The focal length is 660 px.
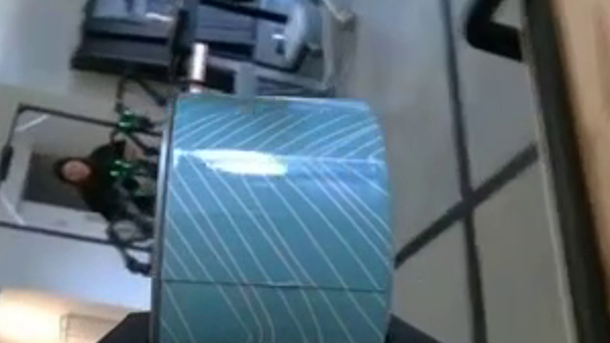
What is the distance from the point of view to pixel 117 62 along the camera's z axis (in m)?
4.23

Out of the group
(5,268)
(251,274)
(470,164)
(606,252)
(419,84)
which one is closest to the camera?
(251,274)

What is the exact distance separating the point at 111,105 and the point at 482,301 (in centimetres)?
297.1

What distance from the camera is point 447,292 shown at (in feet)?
7.72

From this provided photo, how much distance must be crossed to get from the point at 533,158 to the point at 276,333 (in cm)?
210.7

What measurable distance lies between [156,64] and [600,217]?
3852mm

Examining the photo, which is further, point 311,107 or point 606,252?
point 606,252

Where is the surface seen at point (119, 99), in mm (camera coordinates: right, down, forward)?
(-1246, -487, 4345)

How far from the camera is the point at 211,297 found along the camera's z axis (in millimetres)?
89

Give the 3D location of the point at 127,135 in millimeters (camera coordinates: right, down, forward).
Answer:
(-1135, -230, 4133)

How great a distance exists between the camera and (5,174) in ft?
12.96

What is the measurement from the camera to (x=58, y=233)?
3.96 m

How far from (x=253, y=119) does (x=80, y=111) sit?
4.43m

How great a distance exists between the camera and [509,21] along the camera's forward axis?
28.86 inches

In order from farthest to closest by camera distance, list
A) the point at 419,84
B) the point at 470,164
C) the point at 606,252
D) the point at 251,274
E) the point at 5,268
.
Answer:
1. the point at 5,268
2. the point at 419,84
3. the point at 470,164
4. the point at 606,252
5. the point at 251,274

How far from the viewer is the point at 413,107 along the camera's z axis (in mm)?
2982

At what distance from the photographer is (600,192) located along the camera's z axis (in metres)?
0.55

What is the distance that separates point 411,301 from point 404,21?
1.37 m

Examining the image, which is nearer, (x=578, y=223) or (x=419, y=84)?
(x=578, y=223)

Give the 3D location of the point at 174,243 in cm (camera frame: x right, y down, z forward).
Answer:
(-1.8, 1.0, 9.0)

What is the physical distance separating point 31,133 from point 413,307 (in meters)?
2.75

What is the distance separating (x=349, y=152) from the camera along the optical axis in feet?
0.33
